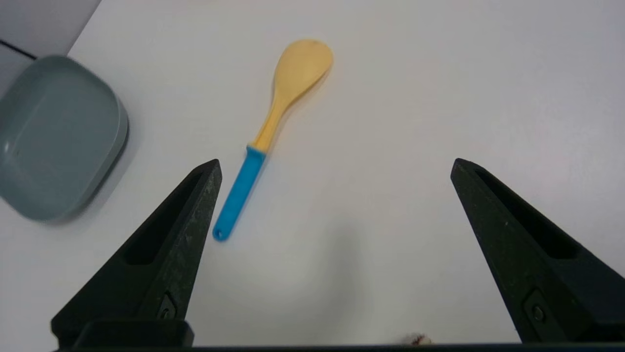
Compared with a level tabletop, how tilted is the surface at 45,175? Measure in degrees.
4 degrees
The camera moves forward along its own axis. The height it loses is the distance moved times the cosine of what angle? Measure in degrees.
16 degrees
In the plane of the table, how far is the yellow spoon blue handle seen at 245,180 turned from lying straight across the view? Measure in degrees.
64 degrees
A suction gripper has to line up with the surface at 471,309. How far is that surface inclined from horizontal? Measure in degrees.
0 degrees
